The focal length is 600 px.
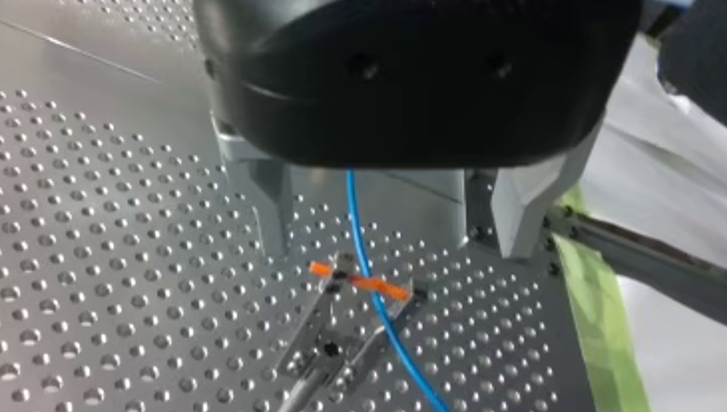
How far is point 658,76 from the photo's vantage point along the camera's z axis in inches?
42.33

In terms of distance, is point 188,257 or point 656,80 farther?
point 656,80

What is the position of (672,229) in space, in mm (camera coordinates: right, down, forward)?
(320, 25, 636)

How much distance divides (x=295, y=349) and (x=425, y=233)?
0.274 m

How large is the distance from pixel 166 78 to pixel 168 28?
76mm

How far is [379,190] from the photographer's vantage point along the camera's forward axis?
48.9 cm

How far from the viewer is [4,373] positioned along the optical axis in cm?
28.4

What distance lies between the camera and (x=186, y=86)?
0.483m

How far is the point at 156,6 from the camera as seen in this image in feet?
1.795

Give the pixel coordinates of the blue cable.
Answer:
[353,211]

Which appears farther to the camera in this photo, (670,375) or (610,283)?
(610,283)

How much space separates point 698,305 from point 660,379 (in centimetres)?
13.6

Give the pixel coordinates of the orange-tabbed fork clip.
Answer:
[357, 281]

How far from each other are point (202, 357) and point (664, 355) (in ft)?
1.190

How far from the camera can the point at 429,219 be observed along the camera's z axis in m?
0.487

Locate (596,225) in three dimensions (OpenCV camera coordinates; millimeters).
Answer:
(224, 19, 588)

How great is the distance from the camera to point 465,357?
401 millimetres

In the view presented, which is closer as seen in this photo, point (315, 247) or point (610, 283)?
point (315, 247)

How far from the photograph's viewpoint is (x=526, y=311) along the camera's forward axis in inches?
18.14
